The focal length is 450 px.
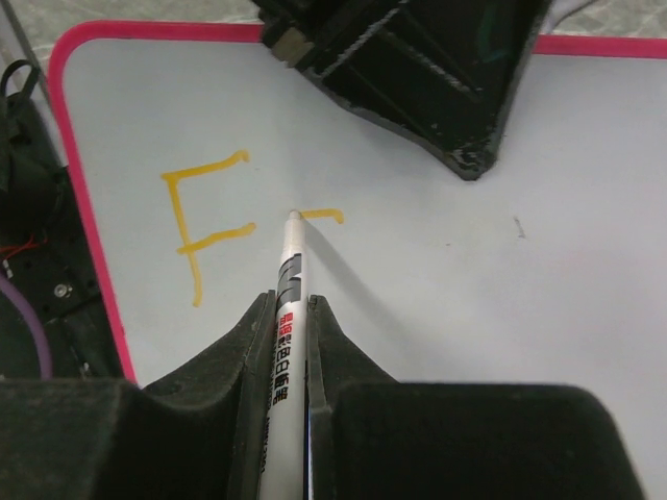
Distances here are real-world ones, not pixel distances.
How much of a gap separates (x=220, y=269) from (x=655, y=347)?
0.641 feet

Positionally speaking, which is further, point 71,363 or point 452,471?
point 71,363

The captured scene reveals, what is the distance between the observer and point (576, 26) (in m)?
0.397

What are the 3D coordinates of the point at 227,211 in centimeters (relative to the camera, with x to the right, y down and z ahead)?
(-4.3, -1.5, 18.1)

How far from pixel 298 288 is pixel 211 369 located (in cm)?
5.6

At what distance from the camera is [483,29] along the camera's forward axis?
0.120 m

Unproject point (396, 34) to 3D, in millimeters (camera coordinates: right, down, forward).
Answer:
(16, -56, 119)

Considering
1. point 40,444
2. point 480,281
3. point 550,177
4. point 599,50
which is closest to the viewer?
point 40,444

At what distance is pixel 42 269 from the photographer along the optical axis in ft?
1.132

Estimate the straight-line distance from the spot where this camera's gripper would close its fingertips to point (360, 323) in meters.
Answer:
0.065

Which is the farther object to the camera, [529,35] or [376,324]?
[376,324]

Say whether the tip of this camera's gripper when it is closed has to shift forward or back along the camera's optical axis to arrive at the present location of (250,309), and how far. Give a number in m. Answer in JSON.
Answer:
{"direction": "back", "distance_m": 0.021}

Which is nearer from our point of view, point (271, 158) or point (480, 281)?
point (271, 158)

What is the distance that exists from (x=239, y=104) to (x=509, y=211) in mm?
110

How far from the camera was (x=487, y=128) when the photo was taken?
0.148 metres

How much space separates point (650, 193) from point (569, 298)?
5.1cm

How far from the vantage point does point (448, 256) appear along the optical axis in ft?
0.618

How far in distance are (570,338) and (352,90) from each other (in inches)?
5.99

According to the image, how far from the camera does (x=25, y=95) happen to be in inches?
14.38

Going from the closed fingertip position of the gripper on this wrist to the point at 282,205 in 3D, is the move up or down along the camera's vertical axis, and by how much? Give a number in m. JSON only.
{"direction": "up", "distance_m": 0.036}

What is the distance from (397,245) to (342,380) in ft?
0.365

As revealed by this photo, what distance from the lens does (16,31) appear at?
0.402 metres

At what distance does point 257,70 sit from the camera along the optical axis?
0.505 feet

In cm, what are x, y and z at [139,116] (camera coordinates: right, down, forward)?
(-7.2, -5.0, 16.3)

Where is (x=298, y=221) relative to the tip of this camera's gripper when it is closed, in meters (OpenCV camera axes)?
(0.000, -0.029, 0.027)

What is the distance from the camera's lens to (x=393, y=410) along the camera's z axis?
33 mm

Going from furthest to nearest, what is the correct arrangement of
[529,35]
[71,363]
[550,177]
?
[71,363] → [550,177] → [529,35]
